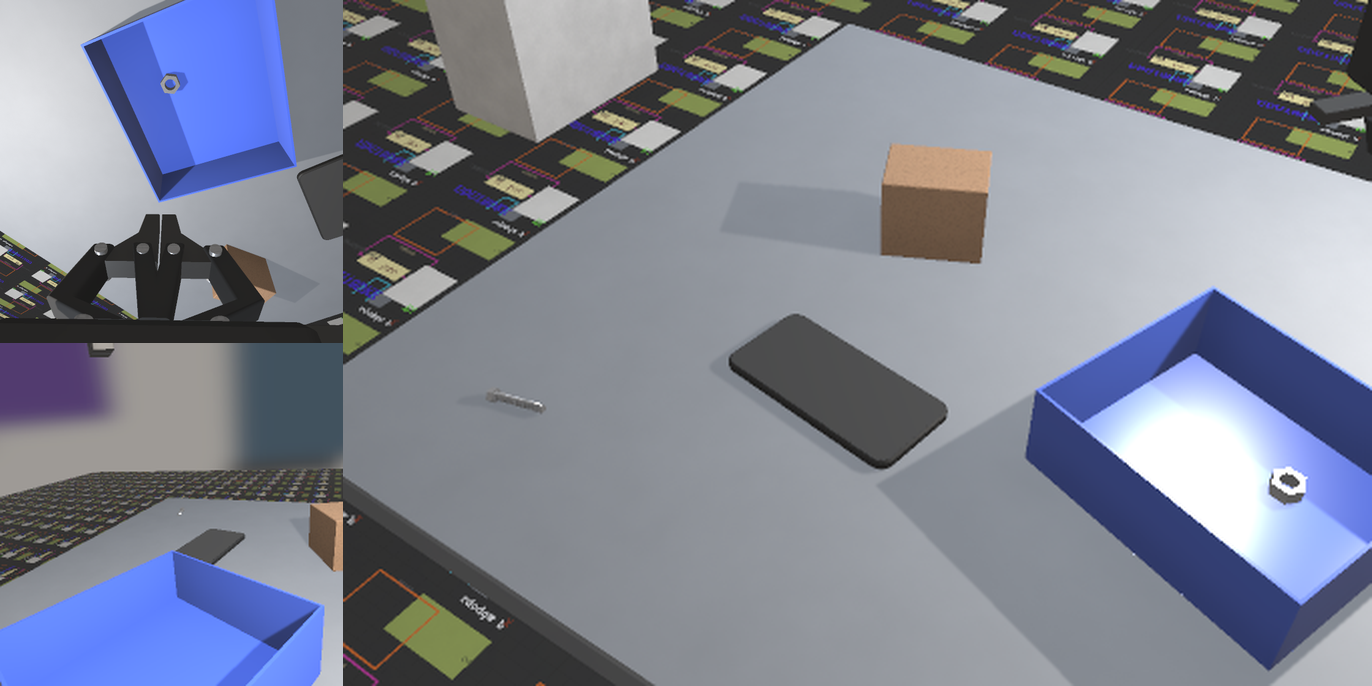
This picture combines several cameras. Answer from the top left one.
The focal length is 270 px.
Which one is farther, camera-wise: the phone at (325, 195) or the bin at (211, 99)? Use a full sentence.
Of the phone at (325, 195) and the bin at (211, 99), the one sitting further away is the phone.
Estimate the distance that separates the nut at (168, 89) and the phone at (325, 195). Measure in mm. Use a full sentence.
The distance separating the nut at (168, 89) and the phone at (325, 195) is roughly 268 millimeters.
Which sits further from the lens, pixel (126, 218) or the nut at (168, 89)? Use a full sentence.
Between the nut at (168, 89) and pixel (126, 218), the one lying at greater depth is pixel (126, 218).
Please report the distance between the lens and pixel (287, 58). Measure in mm. Tell me briefly.
Pixel (287, 58) sits 294 millimeters from the camera.
Estimate the real-world distance between the bin at (211, 99) and pixel (231, 165). Measure in mm. Use a full sentence.
Measured in 3D, the distance from the bin at (211, 99) to pixel (231, 165) is 84 millimeters.
Pixel (223, 53) nearer to the lens than pixel (231, 165)?
yes
Could you work out the distance between pixel (205, 163) and pixel (210, 102)? Measure in mm. Use a full sentence.
A string stretched from pixel (205, 163) to pixel (210, 102) would measure 83 millimeters.
